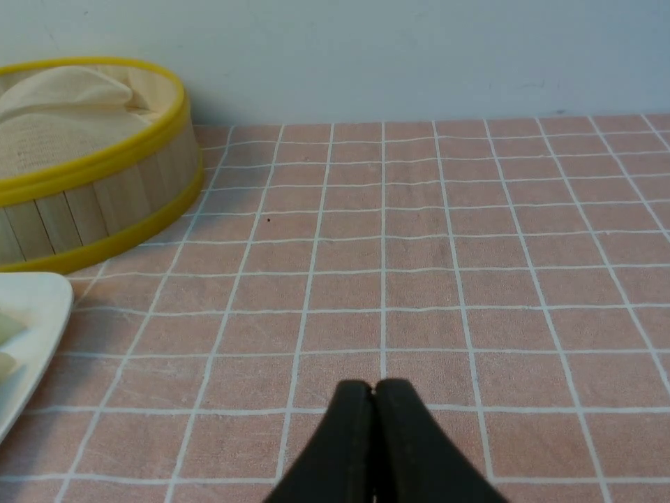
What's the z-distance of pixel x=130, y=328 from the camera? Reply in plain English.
Pixel x=130, y=328 has a depth from the camera of 348 mm.
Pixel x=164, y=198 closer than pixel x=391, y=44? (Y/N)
Y.
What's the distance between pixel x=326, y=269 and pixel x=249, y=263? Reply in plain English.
The direct distance between pixel x=326, y=269 and pixel x=249, y=263 works out to 49 mm.
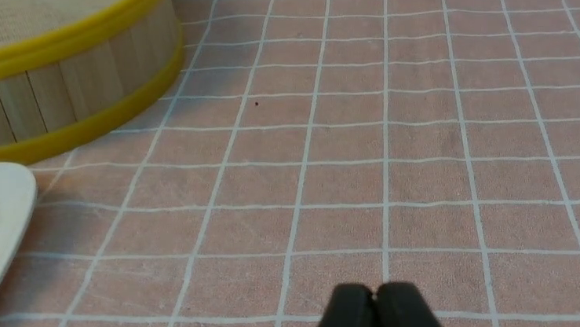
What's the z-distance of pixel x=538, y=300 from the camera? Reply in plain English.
Pixel x=538, y=300 has a depth from the camera of 294 mm.
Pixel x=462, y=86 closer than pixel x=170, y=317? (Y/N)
N.
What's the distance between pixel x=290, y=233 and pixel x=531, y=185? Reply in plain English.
The direct distance between pixel x=290, y=233 and pixel x=531, y=185 works out to 125 mm.
